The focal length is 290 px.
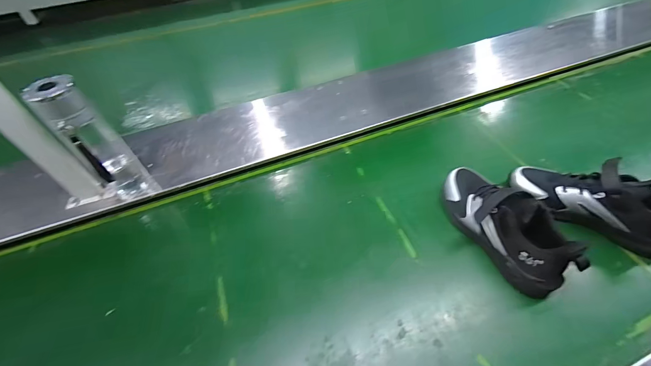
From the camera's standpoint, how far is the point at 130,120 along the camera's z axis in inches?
83.28

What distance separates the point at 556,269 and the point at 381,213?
282 millimetres

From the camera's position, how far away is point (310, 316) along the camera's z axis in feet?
1.459

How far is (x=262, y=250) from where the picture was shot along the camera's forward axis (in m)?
0.533

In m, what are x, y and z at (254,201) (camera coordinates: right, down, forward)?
(-0.148, 0.039, 0.601)

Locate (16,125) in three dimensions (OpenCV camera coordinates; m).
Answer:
(-0.513, -0.095, 0.481)

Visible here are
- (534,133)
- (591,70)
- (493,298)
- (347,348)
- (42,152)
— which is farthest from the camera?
(591,70)

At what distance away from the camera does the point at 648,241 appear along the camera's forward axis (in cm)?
48.0

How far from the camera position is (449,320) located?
0.439 m

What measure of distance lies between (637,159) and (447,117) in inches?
15.81

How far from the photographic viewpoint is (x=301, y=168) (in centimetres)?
66.5

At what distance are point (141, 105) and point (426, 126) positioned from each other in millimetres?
2415

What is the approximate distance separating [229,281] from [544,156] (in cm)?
70.0

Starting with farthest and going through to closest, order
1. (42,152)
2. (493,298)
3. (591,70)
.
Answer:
(591,70)
(42,152)
(493,298)

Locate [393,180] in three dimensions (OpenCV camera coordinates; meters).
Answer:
(0.154, -0.006, 0.655)

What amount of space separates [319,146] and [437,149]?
0.951 ft

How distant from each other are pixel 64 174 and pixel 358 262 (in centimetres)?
62.6

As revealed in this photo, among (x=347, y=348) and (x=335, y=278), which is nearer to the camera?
(x=347, y=348)

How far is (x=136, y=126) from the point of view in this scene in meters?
2.053

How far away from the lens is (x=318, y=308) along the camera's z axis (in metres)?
0.452

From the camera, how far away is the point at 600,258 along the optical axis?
1.617ft

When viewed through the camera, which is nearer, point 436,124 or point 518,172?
point 518,172

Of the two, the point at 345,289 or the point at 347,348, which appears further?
the point at 345,289
